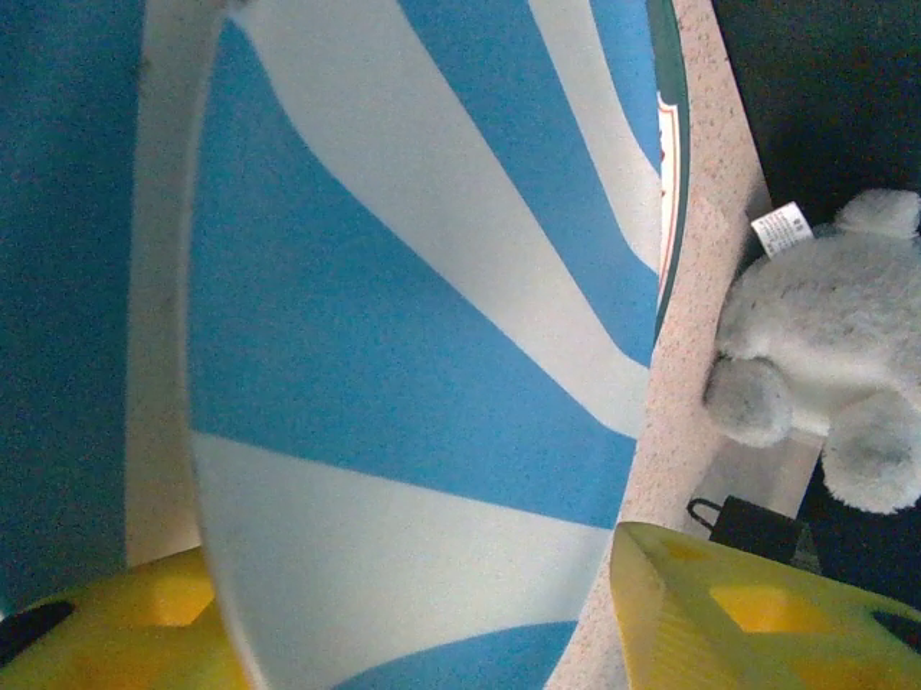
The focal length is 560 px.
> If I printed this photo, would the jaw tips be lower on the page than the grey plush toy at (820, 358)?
Yes
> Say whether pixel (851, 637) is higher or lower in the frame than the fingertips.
Lower
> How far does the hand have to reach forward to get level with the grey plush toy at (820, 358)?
0.220 m
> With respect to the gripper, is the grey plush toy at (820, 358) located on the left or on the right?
Right
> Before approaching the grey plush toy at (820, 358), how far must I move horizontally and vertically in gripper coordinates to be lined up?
Right: 0.204 m / down: 0.081 m
